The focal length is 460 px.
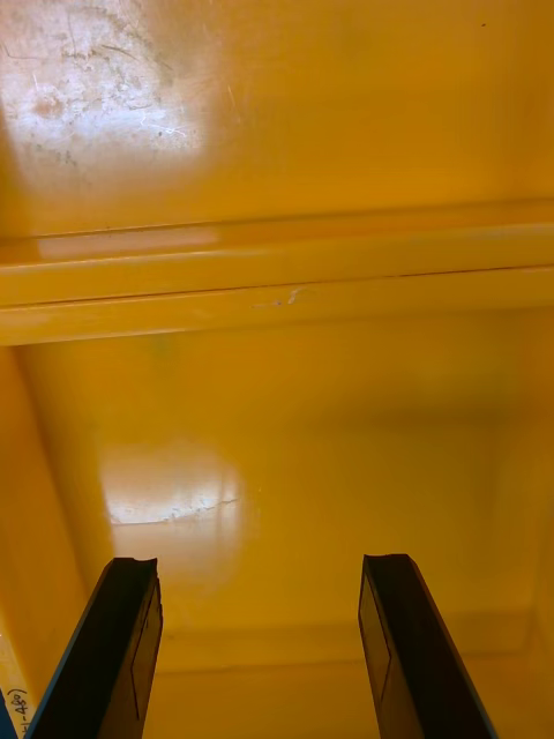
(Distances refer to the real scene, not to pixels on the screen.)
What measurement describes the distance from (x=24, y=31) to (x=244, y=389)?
18.9 centimetres

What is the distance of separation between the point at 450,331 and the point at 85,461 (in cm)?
21.6

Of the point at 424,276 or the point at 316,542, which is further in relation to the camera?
the point at 316,542

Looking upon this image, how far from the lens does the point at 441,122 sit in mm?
203

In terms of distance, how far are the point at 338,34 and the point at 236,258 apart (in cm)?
11.6

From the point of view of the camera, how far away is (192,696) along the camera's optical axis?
30.9 cm

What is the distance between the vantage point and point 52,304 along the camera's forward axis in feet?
0.543

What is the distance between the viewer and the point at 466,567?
11.41 inches

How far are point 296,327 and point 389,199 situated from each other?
0.076m

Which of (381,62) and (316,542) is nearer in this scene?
(381,62)

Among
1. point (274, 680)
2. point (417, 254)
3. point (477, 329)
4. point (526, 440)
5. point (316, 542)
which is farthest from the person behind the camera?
point (274, 680)

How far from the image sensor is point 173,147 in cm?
20.7

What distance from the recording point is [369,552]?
28.5 cm

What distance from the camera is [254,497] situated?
10.66 inches

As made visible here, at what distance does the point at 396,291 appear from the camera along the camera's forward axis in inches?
6.47

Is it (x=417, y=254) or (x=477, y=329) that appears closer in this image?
(x=417, y=254)

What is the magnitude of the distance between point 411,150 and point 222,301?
0.390 feet

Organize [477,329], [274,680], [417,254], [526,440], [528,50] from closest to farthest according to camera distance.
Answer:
[417,254]
[528,50]
[477,329]
[526,440]
[274,680]

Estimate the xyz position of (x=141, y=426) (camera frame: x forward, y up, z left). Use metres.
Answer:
(0.255, -0.038, 0.070)

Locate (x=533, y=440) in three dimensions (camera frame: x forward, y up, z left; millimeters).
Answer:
(258, -47, -154)

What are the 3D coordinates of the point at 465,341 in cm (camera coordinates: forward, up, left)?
(23.8, 0.9, -10.5)

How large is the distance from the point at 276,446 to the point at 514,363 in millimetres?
137

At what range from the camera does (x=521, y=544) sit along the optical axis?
0.929ft
